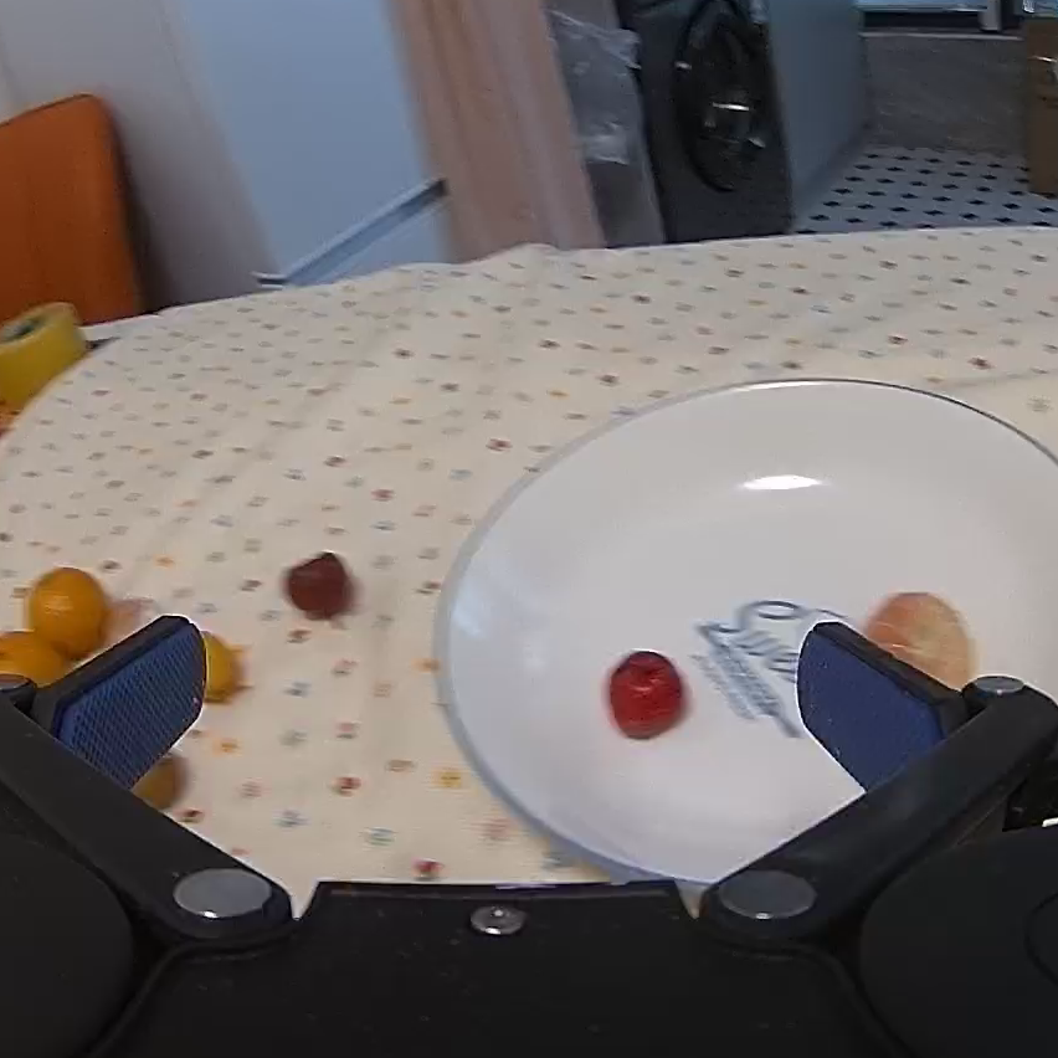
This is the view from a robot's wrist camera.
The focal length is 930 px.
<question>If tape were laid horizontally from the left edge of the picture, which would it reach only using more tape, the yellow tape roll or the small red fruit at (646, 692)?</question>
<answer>the small red fruit</answer>
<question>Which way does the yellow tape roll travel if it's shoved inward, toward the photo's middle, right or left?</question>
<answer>right</answer>
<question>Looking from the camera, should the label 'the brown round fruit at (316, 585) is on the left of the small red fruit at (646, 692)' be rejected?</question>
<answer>no</answer>
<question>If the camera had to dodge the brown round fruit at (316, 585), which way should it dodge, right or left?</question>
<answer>right</answer>
